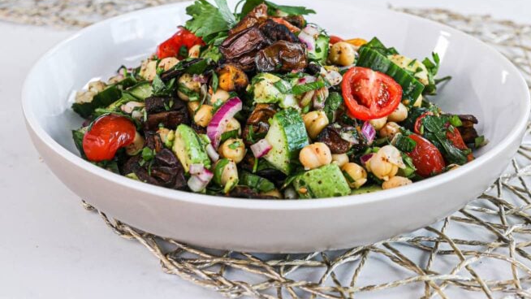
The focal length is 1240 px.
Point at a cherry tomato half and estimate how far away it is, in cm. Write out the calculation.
Pixel: (369, 93)
Opposite edges: (343, 83), (398, 104)
Apparent span = √((398 − 343)² + (104 − 83)²) = 59 px
Actual span ≈ 2.8 cm
Distance = focal length × actual span / apparent span = 1240 × 2.8 / 59 = 58.8 cm
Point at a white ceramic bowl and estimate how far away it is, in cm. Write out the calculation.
Pixel: (278, 218)
Opposite edges: (31, 136), (522, 132)
Apparent span = √((522 − 31)² + (136 − 132)²) = 491 px
Actual span ≈ 21.2 cm
Distance = focal length × actual span / apparent span = 1240 × 21.2 / 491 = 53.5 cm
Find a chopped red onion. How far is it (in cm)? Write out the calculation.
Pixel: (222, 119)
Opposite edges: (210, 140), (236, 97)
Apparent span = √((236 − 210)² + (140 − 97)²) = 50 px
Actual span ≈ 2.3 cm
Distance = focal length × actual span / apparent span = 1240 × 2.3 / 50 = 57.0 cm
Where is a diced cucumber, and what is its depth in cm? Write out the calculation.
Pixel: (392, 71)
Opposite edges: (360, 49), (420, 94)
Apparent span = √((420 − 360)² + (94 − 49)²) = 75 px
Actual span ≈ 3.7 cm
Distance = focal length × actual span / apparent span = 1240 × 3.7 / 75 = 61.2 cm
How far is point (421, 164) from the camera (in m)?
0.569
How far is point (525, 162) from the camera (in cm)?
63.7
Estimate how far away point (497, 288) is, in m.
0.525
